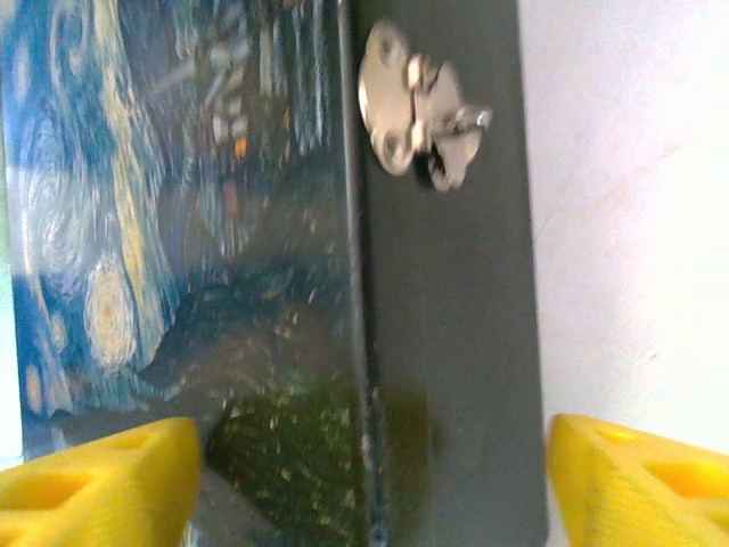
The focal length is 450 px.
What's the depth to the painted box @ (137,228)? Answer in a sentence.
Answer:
It's 10.2 cm away.
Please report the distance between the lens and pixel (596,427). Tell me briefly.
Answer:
Roughly 8.2 cm from the viewpoint.
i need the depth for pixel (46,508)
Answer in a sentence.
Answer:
Its depth is about 6.9 cm.
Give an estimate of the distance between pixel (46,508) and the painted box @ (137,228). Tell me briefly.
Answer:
~5.7 cm
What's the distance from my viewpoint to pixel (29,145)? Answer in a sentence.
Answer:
I'd say 13.9 cm.
